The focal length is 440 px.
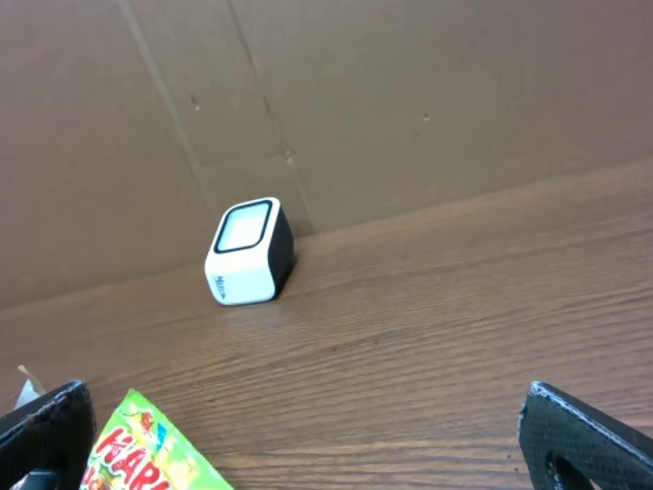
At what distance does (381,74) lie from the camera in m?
0.552

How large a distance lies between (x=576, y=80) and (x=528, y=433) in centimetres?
54.5

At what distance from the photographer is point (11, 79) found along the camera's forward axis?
25.05 inches

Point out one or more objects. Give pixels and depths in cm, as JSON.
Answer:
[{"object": "scanner", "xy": [249, 253], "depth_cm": 51.6}, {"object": "cardboard wall", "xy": [418, 109], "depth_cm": 56.5}, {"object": "Haribo bag", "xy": [153, 449], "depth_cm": 31.7}]

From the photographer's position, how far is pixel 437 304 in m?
0.421

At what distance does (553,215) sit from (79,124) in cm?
66.2

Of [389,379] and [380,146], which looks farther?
[380,146]

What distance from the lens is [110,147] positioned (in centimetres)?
66.2

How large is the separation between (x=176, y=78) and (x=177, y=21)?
72 mm

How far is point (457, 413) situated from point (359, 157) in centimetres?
38.3

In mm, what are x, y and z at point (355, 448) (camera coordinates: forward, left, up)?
(308, -20, -141)

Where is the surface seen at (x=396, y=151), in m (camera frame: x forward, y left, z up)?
(0.594, -0.093, 0.125)

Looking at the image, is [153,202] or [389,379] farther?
[153,202]

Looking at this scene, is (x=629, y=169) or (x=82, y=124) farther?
(x=82, y=124)

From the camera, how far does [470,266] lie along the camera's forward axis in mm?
460

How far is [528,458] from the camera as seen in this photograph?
94mm

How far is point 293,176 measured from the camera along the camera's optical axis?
63.4 centimetres

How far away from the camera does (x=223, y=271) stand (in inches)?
20.67
